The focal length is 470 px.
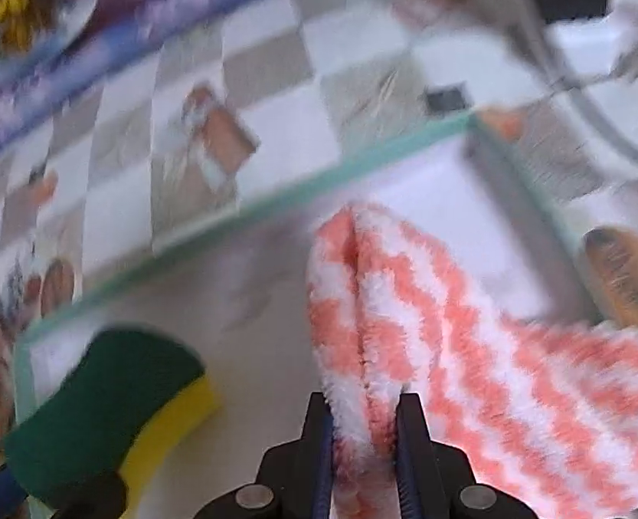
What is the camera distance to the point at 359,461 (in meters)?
0.110

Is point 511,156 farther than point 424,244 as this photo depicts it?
Yes

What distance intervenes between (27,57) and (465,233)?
0.420m

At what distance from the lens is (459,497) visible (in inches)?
2.85

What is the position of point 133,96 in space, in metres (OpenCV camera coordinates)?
(-0.155, -0.135, 0.353)

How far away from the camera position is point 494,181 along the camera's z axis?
0.213 m

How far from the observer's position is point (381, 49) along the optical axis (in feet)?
0.917

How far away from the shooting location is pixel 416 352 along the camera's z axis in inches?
4.75

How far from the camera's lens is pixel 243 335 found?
228mm

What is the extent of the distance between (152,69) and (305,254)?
0.245m

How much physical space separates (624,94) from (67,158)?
0.411 metres

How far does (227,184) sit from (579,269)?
0.196 metres

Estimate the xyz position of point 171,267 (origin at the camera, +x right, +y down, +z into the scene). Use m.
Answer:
(-0.078, 0.004, 0.241)

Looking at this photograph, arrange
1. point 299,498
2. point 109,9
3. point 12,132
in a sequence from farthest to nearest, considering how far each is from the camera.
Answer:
1. point 12,132
2. point 109,9
3. point 299,498

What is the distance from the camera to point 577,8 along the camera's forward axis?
0.201m

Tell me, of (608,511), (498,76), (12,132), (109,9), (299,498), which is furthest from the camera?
(12,132)

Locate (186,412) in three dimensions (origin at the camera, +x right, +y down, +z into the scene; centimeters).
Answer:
(-5.9, 6.6, 19.3)

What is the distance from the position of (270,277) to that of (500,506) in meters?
0.180

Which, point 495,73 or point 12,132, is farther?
point 12,132

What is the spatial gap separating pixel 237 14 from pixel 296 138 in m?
0.172

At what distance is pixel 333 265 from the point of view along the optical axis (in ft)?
0.437

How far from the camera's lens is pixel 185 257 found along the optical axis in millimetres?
240

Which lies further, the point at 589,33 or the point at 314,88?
the point at 314,88
